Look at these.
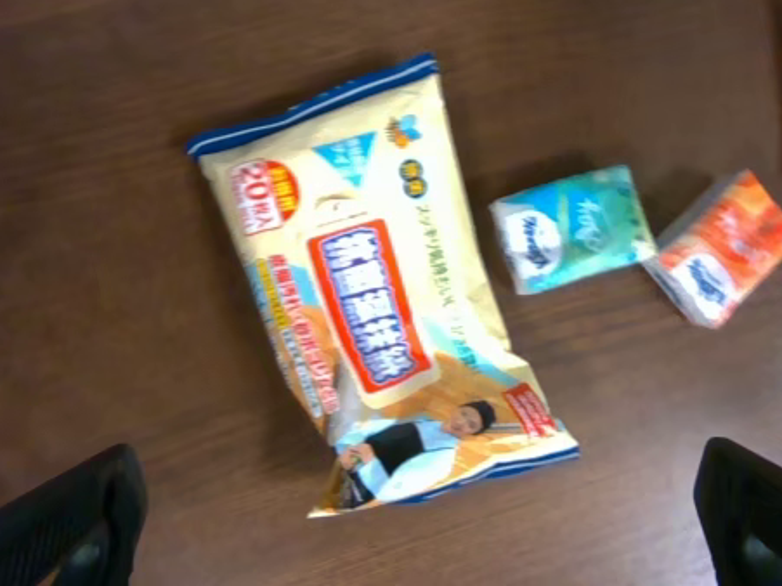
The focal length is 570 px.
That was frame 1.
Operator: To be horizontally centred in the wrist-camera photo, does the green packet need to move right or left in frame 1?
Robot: Left
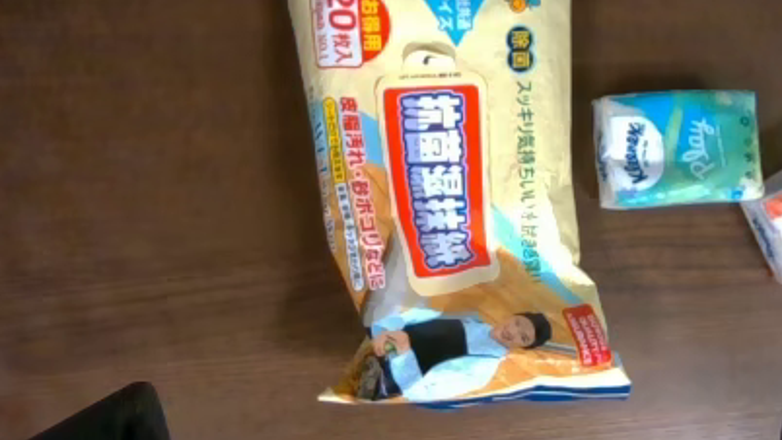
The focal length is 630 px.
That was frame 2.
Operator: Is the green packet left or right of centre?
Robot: Right
